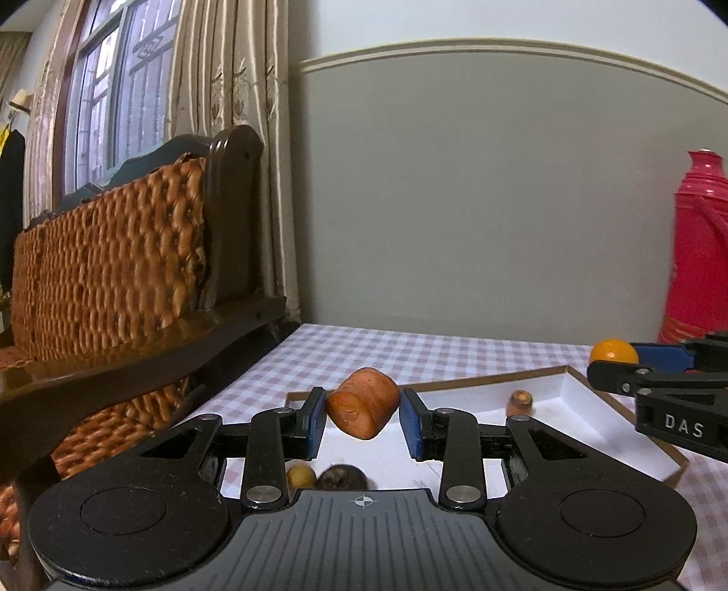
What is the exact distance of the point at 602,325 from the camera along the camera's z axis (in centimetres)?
53.0

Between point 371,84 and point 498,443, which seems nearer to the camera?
point 498,443

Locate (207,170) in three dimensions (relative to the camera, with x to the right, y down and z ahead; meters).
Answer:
(-0.273, -0.249, 0.511)

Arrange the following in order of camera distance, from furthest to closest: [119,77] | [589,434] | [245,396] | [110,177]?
1. [119,77]
2. [110,177]
3. [245,396]
4. [589,434]

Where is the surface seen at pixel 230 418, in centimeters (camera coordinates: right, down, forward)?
(-15.3, 12.1, 35.7)

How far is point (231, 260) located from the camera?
0.569m

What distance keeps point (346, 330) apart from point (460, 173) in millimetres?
355

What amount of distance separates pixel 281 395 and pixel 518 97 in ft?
2.035

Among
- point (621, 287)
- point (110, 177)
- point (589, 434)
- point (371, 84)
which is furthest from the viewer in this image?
point (110, 177)

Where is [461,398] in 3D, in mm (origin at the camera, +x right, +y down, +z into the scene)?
(105, 92, 347)

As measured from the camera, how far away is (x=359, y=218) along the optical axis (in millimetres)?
634

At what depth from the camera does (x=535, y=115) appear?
0.471 metres

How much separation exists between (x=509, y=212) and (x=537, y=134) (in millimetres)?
157

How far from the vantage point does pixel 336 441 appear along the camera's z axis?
1.050 feet

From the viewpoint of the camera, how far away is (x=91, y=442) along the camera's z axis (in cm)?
46.6

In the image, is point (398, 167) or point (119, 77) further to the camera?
point (119, 77)

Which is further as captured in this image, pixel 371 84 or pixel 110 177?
pixel 110 177

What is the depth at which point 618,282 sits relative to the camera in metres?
0.499

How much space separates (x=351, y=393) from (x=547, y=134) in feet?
1.907

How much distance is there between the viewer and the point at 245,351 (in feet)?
1.833

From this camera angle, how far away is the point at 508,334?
60.1 cm

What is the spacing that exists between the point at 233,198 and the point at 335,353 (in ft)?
1.071

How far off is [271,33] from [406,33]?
0.280 m
